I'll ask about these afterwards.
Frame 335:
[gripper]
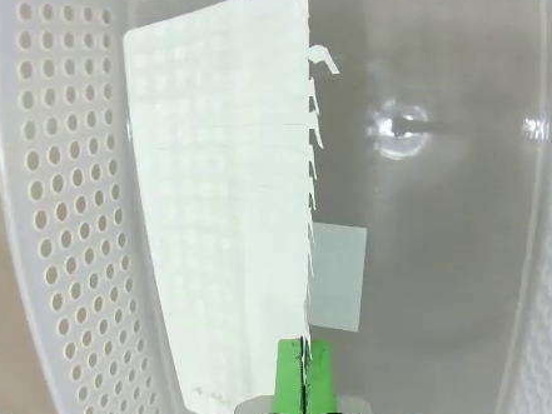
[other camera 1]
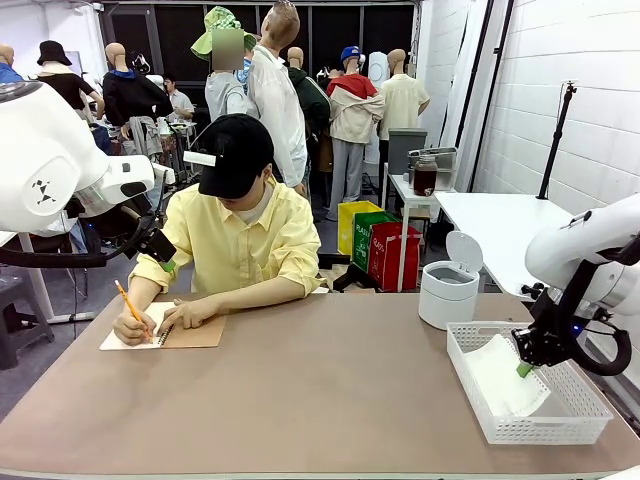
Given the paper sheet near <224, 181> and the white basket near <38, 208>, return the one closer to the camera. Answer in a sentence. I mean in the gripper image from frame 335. Of the paper sheet near <224, 181> and the white basket near <38, 208>, nearest the camera position is the white basket.
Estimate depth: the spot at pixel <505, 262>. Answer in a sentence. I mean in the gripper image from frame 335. The distance from the camera to the spot at pixel <505, 262> is 17.0 centimetres.
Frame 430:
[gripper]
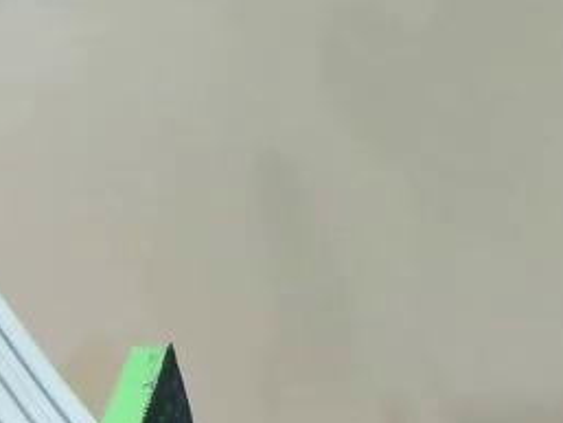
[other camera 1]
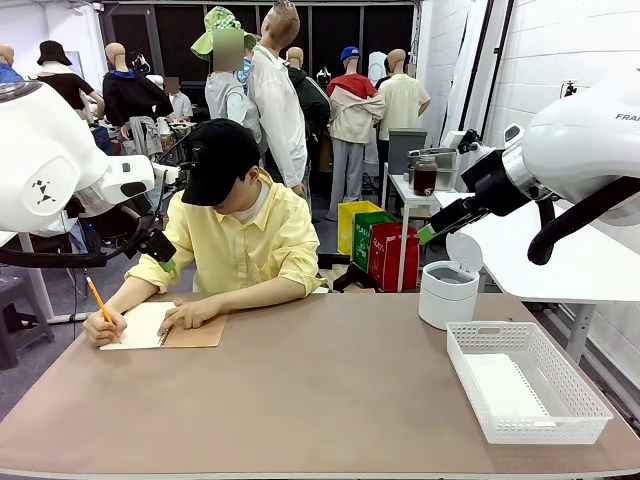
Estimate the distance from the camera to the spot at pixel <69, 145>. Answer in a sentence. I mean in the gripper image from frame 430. The camera sees the spot at pixel <69, 145> at a depth of 60.3 centimetres.
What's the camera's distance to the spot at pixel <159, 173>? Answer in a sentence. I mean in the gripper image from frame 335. The spot at pixel <159, 173> appears at a camera distance of 21.3 centimetres.
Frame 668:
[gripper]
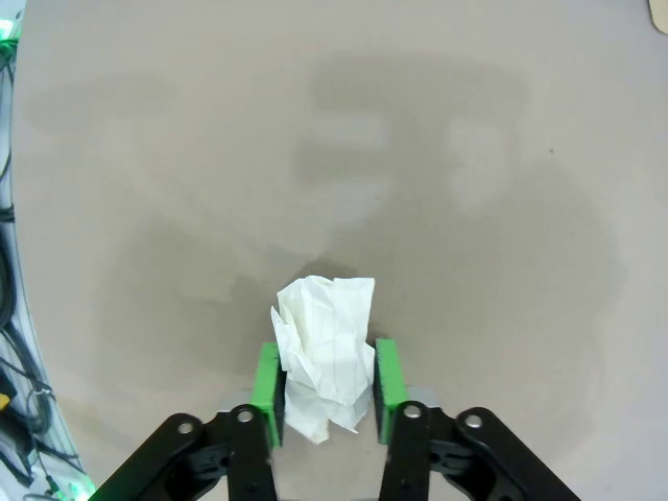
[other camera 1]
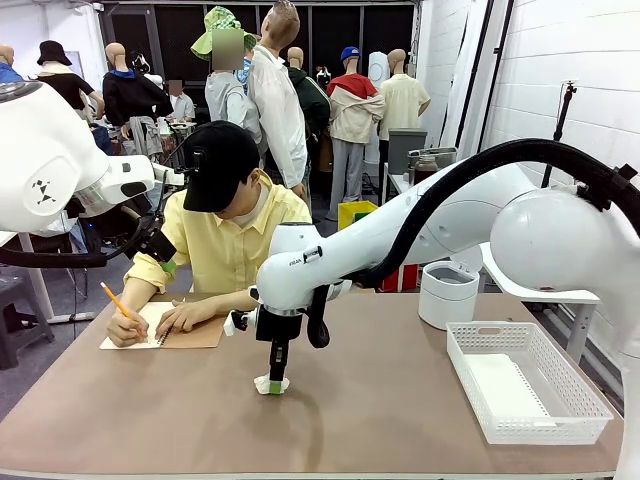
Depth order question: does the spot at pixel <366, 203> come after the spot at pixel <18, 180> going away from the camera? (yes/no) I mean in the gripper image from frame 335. yes
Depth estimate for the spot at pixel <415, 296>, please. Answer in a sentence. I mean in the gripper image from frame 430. Relative to the camera, the spot at pixel <415, 296> sits at a depth of 50.5 centimetres.
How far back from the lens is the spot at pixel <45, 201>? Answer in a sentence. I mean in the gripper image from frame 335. The range from the camera to the spot at pixel <45, 201> is 17.0 centimetres.
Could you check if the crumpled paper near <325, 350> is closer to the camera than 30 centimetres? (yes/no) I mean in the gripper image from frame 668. yes
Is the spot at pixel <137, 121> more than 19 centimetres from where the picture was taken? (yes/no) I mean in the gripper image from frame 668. no
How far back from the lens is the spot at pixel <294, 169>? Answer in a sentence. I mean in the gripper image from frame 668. The distance from the camera to the spot at pixel <294, 169> is 14.0 centimetres.
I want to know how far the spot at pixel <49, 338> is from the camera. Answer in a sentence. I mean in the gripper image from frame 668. Seen from the camera, the spot at pixel <49, 338> lies at a depth of 18.6 centimetres.
